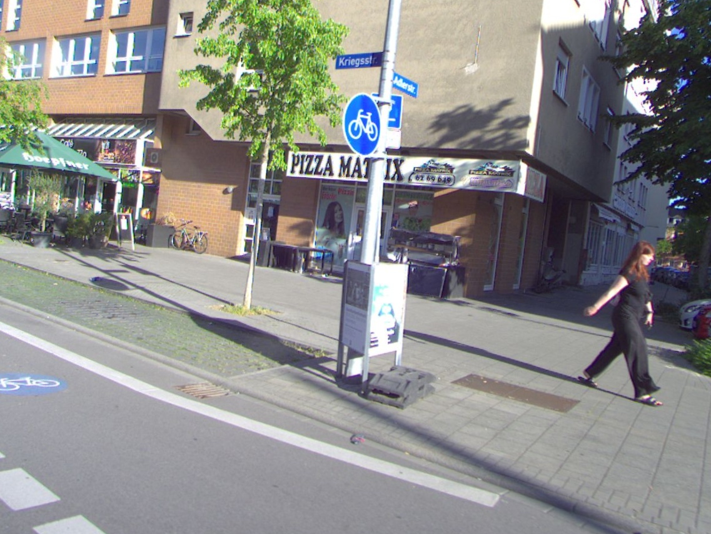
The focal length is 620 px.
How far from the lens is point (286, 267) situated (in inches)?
790

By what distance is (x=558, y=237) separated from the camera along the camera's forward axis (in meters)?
26.8

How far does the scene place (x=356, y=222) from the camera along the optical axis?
62.5 feet

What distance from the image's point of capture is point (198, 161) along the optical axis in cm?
2214

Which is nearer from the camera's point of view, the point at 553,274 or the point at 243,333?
the point at 243,333

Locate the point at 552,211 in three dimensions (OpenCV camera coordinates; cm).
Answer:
(836, -228, 2690)

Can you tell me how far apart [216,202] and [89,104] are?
7.73 metres

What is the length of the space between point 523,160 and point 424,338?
7.80m

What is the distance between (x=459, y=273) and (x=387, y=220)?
3.01 meters

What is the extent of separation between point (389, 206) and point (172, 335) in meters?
11.0

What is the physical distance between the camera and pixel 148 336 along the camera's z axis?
26.9 feet

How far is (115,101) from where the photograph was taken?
23523 mm

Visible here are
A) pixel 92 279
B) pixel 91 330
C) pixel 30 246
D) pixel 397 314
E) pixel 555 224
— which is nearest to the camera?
pixel 397 314

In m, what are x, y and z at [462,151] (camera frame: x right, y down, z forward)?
(2.69, -2.84, 15.81)

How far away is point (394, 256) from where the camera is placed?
56.5 ft

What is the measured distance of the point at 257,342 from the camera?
28.4ft

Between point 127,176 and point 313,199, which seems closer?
point 313,199

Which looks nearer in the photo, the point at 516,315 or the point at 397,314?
the point at 397,314

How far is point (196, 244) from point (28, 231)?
18.8 ft

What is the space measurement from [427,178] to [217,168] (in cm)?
872

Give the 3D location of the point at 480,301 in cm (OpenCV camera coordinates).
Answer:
(336, 89, 1710)

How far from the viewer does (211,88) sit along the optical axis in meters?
9.84

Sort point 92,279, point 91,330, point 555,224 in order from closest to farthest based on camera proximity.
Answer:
point 91,330, point 92,279, point 555,224
